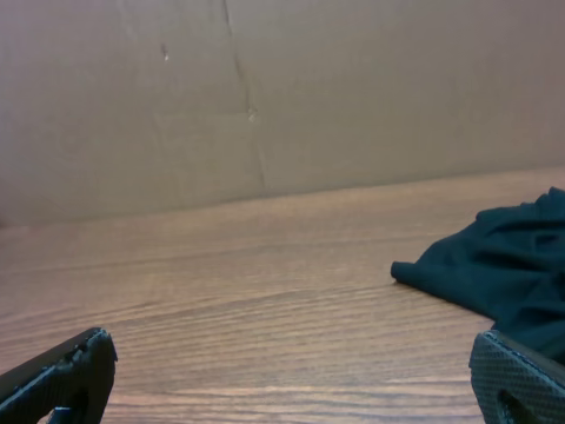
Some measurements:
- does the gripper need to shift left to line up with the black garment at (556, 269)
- No.
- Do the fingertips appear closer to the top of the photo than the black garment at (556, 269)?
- No.
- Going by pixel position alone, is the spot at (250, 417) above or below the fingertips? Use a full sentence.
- The spot at (250, 417) appears below the fingertips in the 2D image.
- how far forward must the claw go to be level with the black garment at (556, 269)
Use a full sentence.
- Depth-wise, along the approach, the black garment at (556, 269) lies in front of the fingers by 217 mm.
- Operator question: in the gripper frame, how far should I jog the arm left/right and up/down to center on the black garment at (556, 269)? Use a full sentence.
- The sideways and vertical offset from the gripper's axis to the black garment at (556, 269) is 235 mm to the right and 118 mm down.
